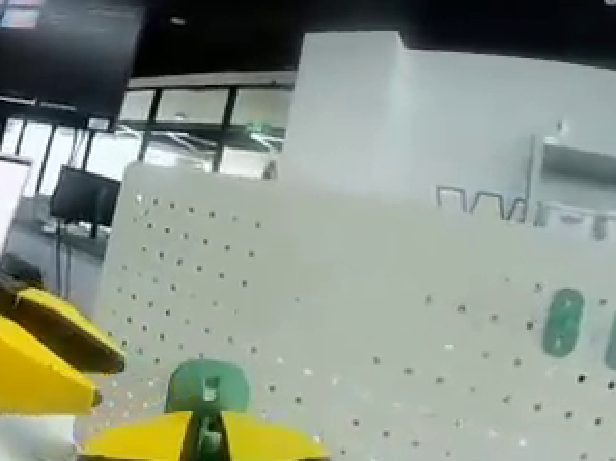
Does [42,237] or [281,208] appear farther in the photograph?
[42,237]

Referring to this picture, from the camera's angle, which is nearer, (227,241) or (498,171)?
(227,241)

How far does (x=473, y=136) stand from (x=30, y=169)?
2597 mm

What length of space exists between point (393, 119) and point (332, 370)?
261.2cm

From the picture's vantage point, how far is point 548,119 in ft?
8.001

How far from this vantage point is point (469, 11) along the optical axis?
2385mm

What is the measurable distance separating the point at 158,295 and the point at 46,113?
1.200ft

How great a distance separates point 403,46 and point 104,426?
9.846 feet

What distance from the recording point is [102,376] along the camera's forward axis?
435mm

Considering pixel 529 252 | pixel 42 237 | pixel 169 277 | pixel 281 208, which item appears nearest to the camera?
pixel 529 252

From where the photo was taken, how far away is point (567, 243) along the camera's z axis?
10.43 inches

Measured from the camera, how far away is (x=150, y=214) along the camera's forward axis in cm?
43.1

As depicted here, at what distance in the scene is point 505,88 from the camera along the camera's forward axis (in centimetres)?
258.2

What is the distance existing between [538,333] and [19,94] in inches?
27.92

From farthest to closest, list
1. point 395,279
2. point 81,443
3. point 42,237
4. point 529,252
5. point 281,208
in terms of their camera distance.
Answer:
1. point 42,237
2. point 81,443
3. point 281,208
4. point 395,279
5. point 529,252

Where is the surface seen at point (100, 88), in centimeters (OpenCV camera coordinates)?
(-29.2, -20.7, 55.8)

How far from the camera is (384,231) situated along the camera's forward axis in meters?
0.325

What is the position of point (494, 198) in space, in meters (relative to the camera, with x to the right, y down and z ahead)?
(1.172, -0.178, 2.553)

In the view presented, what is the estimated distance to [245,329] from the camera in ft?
1.198

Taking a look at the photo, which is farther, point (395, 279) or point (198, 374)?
point (395, 279)

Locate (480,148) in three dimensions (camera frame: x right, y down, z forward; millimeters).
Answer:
(1122, -492, 2630)

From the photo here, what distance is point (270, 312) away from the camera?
1.171ft

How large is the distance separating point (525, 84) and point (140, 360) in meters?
2.865
